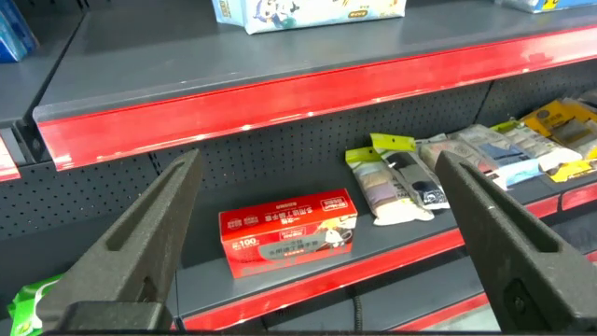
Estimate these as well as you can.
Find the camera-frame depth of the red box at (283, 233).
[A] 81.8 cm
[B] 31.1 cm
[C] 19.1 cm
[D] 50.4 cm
D
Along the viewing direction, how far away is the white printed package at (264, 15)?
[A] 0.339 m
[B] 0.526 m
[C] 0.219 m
A
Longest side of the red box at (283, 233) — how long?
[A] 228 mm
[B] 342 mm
A
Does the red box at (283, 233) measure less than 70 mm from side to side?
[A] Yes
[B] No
B
